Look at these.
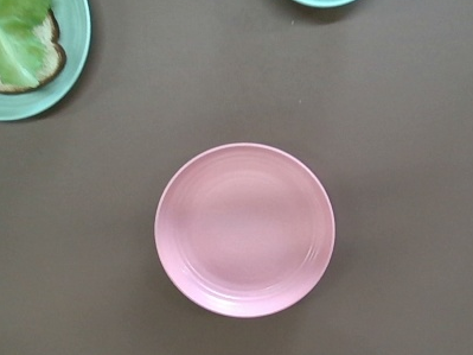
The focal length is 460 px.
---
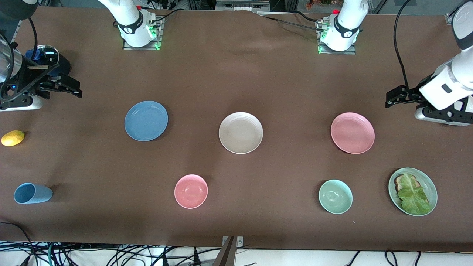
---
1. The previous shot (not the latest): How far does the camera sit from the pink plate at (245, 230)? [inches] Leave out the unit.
20.6
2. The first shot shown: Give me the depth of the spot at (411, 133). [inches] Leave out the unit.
19.6
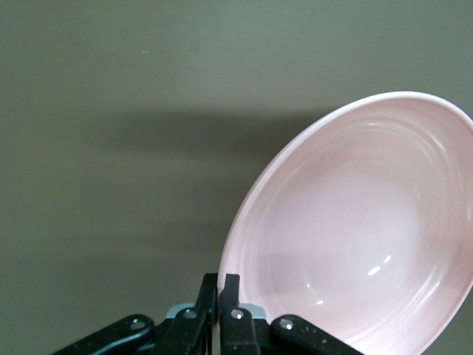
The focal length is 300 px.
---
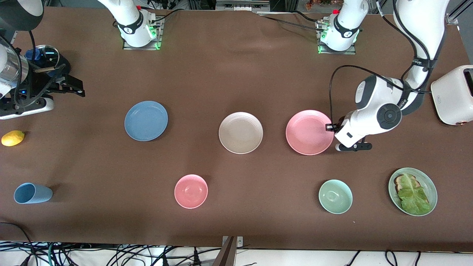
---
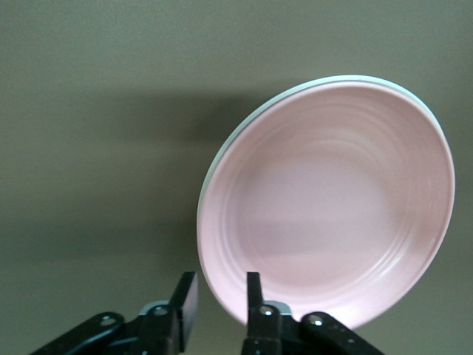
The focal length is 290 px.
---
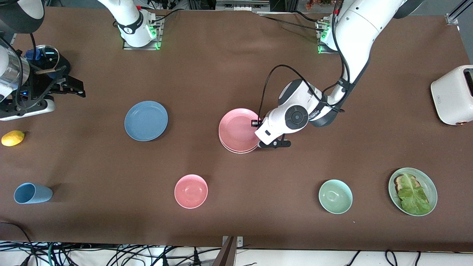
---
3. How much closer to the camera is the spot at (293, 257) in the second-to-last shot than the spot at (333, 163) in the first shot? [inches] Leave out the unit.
10.6
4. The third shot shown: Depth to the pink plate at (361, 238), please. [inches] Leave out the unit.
7.1
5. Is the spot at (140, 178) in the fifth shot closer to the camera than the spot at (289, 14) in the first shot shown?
yes
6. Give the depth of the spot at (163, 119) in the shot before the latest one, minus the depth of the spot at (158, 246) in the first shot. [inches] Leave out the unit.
-12.7
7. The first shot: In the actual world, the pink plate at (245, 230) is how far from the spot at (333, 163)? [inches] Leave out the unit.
4.9
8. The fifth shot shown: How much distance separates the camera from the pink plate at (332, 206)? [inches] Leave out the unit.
9.1
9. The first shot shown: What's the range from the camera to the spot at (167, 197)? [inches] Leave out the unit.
20.2
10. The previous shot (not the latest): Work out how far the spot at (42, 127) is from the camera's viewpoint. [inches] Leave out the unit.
6.9
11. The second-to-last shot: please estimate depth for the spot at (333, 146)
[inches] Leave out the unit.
8.4
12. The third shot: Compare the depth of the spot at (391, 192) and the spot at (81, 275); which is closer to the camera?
spot at (391, 192)
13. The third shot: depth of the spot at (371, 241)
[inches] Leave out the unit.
7.1
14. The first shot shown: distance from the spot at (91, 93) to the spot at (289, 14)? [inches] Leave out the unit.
9.0
